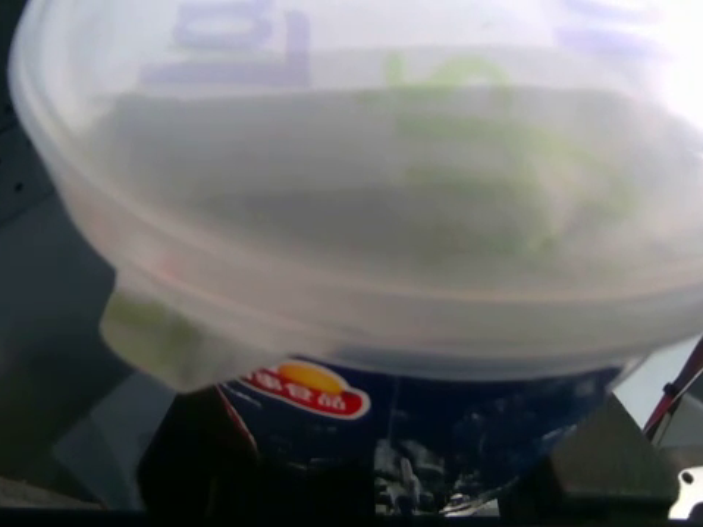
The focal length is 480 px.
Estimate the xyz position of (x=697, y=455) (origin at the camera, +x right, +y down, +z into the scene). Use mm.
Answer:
(261, 145, 372)

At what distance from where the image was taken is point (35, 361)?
0.887 ft

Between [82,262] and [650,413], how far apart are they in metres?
0.444

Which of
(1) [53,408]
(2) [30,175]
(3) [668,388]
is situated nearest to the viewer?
(1) [53,408]

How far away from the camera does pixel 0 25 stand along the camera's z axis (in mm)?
269

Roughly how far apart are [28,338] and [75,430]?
0.227ft

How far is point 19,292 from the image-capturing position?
29.5 centimetres

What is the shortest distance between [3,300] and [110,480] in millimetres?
139

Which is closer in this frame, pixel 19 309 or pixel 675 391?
pixel 19 309

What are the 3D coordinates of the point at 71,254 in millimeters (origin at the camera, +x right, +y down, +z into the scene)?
(-181, -6, 311)

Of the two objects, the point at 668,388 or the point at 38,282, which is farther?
the point at 668,388

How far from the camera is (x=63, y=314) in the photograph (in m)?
0.287

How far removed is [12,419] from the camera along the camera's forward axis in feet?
0.829

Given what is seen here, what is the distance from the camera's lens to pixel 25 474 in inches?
9.38

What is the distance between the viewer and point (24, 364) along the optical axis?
0.269 m

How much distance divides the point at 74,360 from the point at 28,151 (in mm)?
146

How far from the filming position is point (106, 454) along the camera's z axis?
242 millimetres
